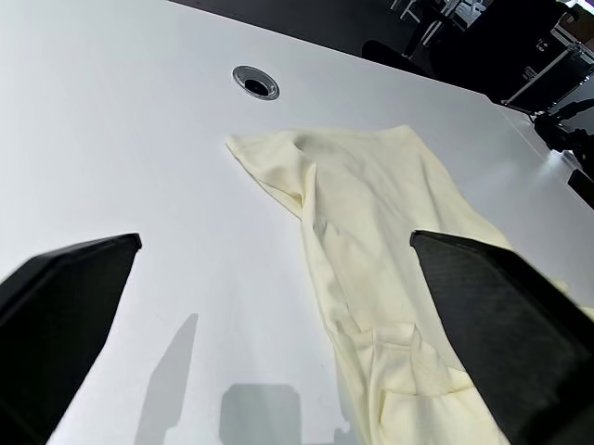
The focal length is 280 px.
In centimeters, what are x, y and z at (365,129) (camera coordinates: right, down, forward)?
(9.8, -15.3, 40.4)

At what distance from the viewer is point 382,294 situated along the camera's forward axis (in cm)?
24.8

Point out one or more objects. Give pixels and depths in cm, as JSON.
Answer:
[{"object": "shirt", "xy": [371, 213], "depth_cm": 30.3}]

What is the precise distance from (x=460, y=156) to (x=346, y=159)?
0.27 m

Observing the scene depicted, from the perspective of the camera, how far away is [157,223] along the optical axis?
200 mm

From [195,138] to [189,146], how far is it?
0.01 metres

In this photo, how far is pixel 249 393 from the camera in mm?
165

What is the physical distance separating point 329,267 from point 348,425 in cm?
11.1

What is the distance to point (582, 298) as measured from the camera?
39.1 centimetres

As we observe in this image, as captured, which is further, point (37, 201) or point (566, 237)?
point (566, 237)

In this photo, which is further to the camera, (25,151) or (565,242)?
(565,242)

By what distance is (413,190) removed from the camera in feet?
1.21

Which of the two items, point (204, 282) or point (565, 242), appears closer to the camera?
point (204, 282)

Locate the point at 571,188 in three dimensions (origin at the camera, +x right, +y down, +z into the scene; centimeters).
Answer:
(65.3, -11.2, 66.3)

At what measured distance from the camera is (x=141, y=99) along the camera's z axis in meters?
0.26

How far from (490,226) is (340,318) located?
1.010 feet

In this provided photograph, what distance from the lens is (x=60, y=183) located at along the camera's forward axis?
0.618 feet

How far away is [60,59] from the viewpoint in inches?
9.53
